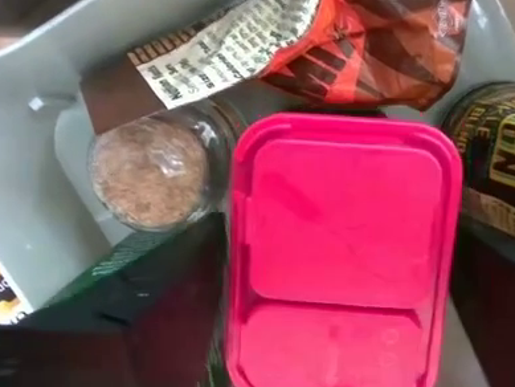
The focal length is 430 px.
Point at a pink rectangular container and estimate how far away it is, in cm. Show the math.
Pixel: (348, 182)
Opposite edges: (231, 256), (450, 263)
Apparent span = sqrt((450 - 231)**2 + (263 - 256)**2) = 219 px
Real span ~ 4.4 cm
Distance from the camera = focal length * real span / apparent span = 430 * 4.4 / 219 = 8.6 cm
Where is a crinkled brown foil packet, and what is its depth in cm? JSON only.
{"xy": [348, 36], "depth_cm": 12.5}
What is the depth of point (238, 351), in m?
0.090
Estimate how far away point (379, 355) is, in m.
0.088
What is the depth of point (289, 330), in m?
0.088
